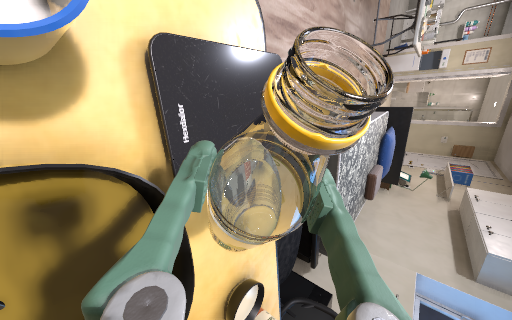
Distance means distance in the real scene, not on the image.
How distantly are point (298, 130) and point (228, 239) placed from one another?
0.105 meters

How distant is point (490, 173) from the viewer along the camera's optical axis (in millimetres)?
3311

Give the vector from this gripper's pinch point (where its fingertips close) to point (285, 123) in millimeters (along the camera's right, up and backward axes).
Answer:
(4, 18, 87)

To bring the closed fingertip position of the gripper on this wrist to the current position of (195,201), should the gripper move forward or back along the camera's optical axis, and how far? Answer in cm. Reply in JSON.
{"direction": "back", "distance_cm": 3.5}

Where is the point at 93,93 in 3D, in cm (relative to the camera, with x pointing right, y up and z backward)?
(-13.6, 5.6, -16.2)

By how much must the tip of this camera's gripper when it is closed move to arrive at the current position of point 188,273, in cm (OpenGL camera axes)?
(-6.6, -9.8, -4.7)

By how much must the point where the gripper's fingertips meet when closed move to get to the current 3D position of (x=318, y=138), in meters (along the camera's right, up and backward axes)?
(0.012, 0.014, 0.088)

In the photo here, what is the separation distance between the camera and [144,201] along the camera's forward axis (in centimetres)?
17.2

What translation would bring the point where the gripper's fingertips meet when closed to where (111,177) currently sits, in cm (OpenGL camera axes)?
(-11.5, -0.5, -1.4)

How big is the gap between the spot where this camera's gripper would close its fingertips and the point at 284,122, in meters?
0.089

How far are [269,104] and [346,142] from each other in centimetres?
2.2

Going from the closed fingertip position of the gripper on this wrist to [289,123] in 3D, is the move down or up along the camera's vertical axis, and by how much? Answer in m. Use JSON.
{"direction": "up", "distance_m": 0.018}

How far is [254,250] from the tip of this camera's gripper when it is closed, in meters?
0.308

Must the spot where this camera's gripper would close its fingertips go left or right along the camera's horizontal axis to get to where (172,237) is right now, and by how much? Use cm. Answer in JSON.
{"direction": "left", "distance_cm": 3.2}

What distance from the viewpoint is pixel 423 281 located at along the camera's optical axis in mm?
1628

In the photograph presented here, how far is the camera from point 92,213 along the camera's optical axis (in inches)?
5.70

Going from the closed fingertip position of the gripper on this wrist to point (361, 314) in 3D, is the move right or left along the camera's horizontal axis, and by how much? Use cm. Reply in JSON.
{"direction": "right", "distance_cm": 2.8}

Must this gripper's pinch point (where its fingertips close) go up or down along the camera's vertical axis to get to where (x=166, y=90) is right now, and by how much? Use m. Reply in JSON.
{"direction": "up", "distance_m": 0.077}

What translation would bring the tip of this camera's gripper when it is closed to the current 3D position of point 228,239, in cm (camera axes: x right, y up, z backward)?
(-2.1, -4.4, 0.6)
